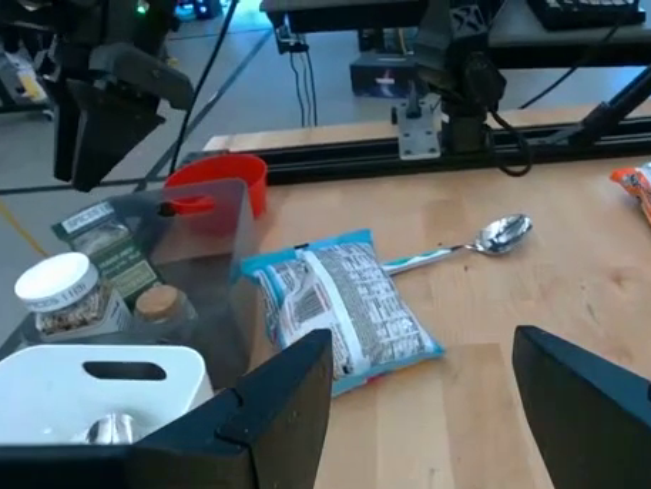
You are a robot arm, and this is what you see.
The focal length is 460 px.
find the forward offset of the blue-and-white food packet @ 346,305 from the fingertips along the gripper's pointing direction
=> ~8.5 inches.
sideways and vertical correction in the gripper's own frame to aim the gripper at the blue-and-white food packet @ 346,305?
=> 1.3 inches left, then 3.7 inches down.
